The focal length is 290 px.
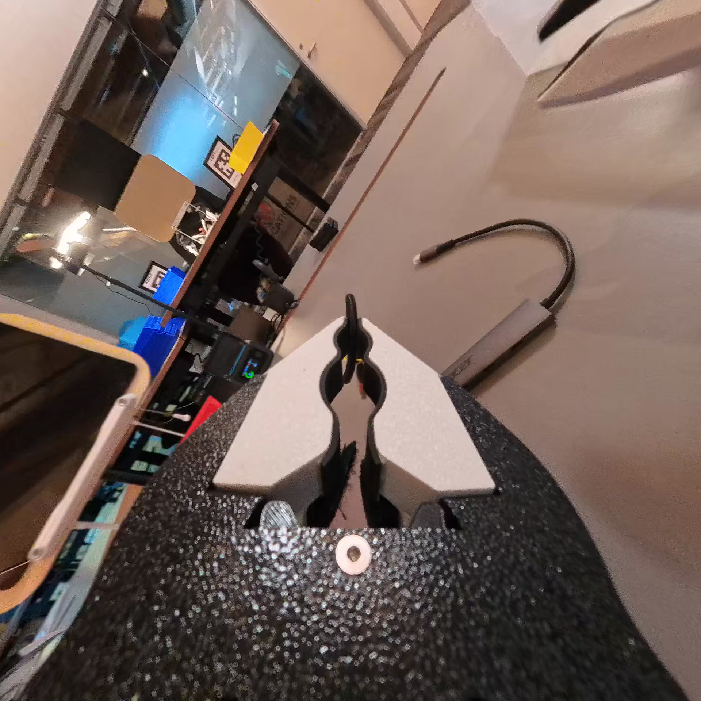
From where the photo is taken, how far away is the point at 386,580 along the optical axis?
47 millimetres

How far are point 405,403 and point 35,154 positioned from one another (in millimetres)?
4322

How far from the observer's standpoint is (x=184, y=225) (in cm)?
181.5

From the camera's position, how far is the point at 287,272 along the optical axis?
7.562 feet

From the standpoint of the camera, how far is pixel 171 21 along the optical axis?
2.761 m

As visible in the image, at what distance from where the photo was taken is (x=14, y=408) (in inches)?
15.46

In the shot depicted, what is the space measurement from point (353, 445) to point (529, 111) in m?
0.346

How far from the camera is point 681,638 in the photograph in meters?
0.097

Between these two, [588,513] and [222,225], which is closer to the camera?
[588,513]

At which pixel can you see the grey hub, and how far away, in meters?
(500, 349), 0.183 meters

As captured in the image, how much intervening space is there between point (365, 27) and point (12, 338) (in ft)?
15.270

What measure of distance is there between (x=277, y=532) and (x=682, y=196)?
23.6 centimetres

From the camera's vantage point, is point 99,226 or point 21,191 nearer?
point 99,226

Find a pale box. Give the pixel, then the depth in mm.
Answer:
[625,57], 95 mm

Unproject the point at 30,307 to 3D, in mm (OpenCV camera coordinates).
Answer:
(-3347, -448, 3073)

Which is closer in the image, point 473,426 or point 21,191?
point 473,426

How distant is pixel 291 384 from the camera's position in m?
0.092

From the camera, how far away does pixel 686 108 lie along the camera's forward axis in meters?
0.168

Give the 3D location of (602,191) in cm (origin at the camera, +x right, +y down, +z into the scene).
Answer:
(15.9, -10.0, 18.5)

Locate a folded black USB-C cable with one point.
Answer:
(349,303)
